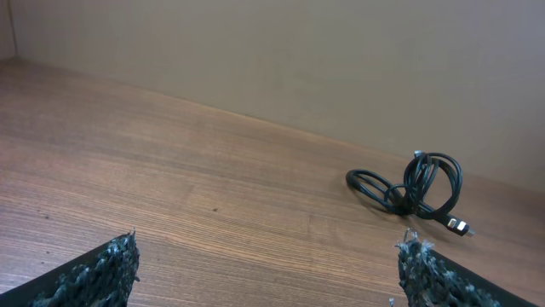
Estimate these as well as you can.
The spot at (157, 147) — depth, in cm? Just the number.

43.0

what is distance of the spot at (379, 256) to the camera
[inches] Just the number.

13.9

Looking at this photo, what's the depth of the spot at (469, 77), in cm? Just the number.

56.1

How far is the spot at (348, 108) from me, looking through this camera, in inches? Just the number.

23.8

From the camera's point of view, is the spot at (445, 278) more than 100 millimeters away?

No

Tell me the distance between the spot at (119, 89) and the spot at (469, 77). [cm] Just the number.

72.3

